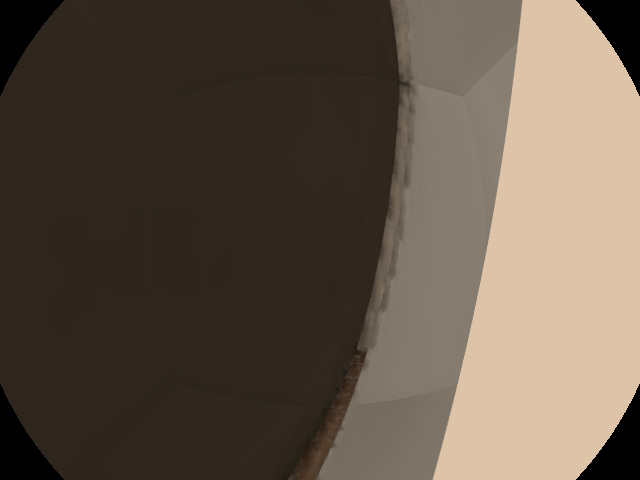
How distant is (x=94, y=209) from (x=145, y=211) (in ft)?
0.08

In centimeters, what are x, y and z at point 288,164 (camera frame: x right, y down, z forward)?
(-2.6, -6.2, 16.6)

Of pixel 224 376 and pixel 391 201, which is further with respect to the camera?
pixel 391 201

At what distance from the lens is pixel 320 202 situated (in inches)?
9.80

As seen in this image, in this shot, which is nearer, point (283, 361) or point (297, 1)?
point (297, 1)

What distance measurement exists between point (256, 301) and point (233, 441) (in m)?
0.17

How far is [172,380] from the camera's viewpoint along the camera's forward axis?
0.08 metres

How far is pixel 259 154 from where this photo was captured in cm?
13.0

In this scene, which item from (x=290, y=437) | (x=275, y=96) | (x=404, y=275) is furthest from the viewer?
(x=290, y=437)

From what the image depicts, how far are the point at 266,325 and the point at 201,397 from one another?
90 mm

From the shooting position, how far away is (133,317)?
0.208ft

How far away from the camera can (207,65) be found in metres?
0.07

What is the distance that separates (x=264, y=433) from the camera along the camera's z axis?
0.20 meters

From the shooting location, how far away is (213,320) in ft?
0.38

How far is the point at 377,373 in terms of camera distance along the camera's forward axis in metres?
0.08

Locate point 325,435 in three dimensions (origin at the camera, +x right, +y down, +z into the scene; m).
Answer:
(0.027, 0.969, 0.730)

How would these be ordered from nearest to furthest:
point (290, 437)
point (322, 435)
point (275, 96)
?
point (275, 96) < point (290, 437) < point (322, 435)

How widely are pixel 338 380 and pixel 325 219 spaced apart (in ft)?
3.34

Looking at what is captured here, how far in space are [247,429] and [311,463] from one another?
0.84 m

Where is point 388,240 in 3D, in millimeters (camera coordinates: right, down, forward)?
(552, 4, 1644)

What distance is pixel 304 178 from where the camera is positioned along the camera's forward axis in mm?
198

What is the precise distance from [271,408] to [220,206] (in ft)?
0.88

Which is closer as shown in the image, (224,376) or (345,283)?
(224,376)
